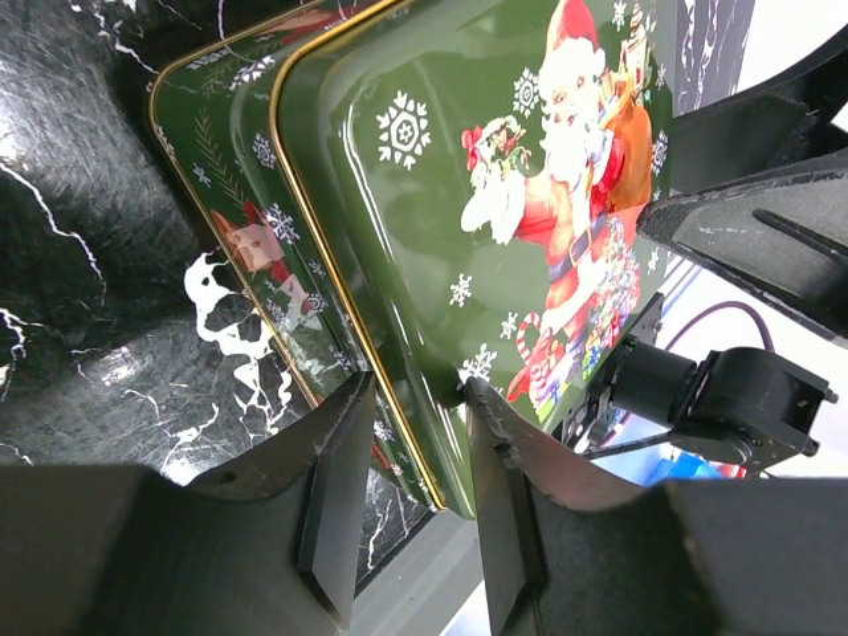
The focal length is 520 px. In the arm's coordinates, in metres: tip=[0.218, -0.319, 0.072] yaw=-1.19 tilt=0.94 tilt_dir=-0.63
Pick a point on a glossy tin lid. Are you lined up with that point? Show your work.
Glossy tin lid: at (472, 149)
Where the gripper would land if lowered straight down: (419, 389)
Gap right in the picture ≈ 0.007 m
Gap up in the picture ≈ 0.067 m
Picture right, in the arm's axes = (cos(yaw), sin(yaw)) = (cos(-1.19), sin(-1.19)) = (0.372, -0.928)
Picture up, in the arm's axes = (-sin(yaw), cos(yaw)) = (0.928, 0.372)
Move = gap right × picture right + gap up × picture up = 0.007 × (0.372, -0.928) + 0.067 × (0.928, 0.372) = (0.065, 0.018) m
Goal = tip + move = (0.218, -0.319) + (0.065, 0.018) = (0.283, -0.301) m
Distance to move = √(0.065² + 0.018²) = 0.067 m
Lined up (within 0.02 m)? 0.067 ≥ 0.02, so no
